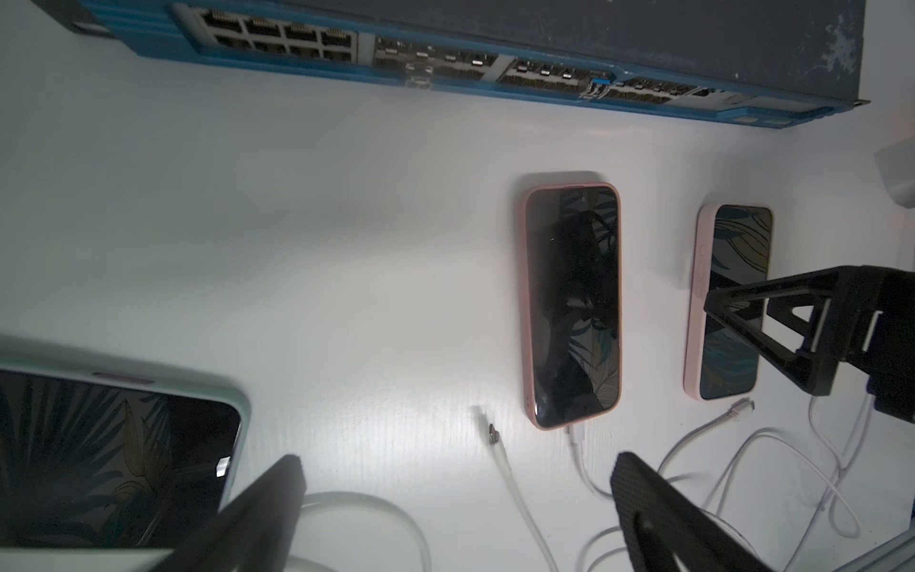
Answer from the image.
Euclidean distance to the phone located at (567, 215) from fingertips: 15.6 cm
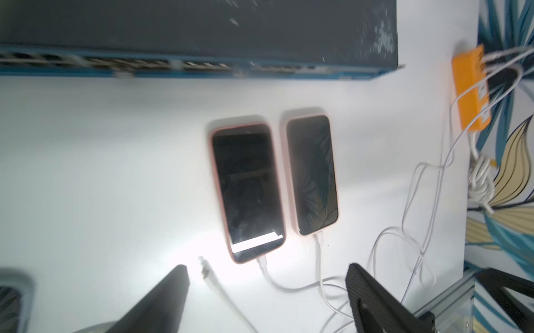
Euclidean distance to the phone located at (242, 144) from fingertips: 13.9 cm
